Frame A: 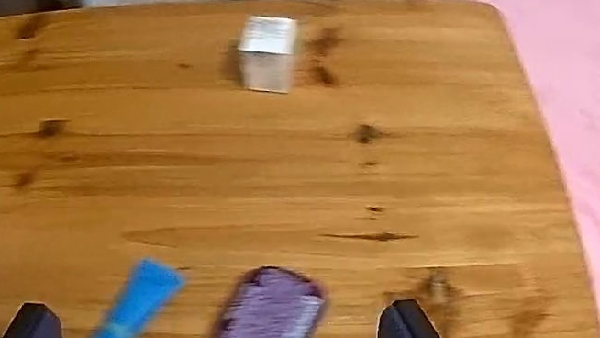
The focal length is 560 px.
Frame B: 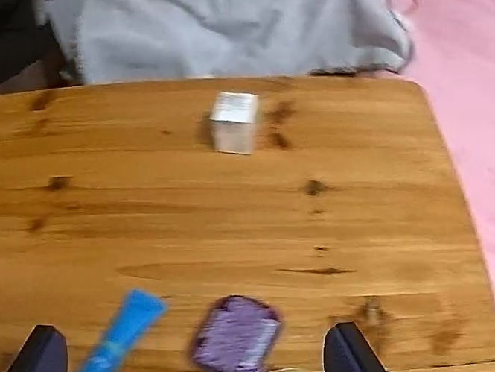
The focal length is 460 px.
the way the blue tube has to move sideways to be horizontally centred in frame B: right.
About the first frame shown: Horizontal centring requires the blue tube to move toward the right.
